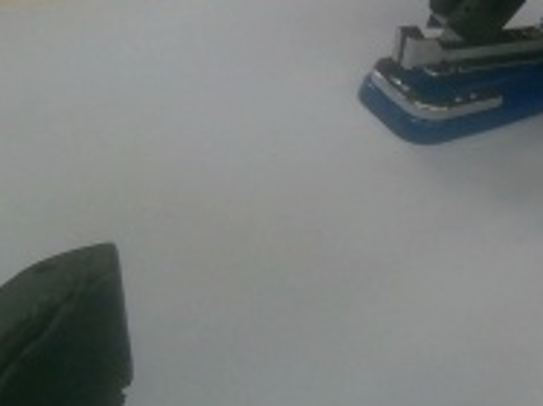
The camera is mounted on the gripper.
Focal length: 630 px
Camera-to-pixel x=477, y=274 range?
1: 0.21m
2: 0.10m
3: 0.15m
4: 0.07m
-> 1
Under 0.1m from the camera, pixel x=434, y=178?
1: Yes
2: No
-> 2
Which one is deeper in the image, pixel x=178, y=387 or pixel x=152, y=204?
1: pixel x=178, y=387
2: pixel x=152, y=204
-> 2
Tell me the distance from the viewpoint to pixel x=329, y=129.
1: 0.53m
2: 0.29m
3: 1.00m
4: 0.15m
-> 2
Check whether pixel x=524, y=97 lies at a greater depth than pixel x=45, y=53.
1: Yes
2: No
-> 2
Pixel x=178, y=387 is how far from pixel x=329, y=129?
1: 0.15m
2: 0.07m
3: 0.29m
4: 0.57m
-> 1
